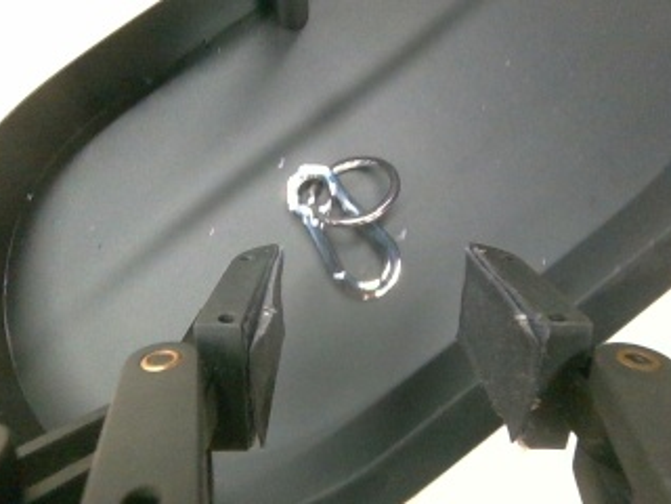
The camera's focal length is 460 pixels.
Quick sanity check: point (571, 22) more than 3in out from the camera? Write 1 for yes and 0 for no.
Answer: 1
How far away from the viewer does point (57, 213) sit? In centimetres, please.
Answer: I'd estimate 15.0cm.
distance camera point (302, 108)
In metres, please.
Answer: Roughly 0.158m.
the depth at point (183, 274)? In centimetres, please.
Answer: Around 15.2cm.
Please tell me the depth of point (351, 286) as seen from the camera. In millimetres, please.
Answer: 156mm or so.
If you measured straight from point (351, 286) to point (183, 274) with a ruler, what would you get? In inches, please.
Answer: Somewhere around 2.2in.
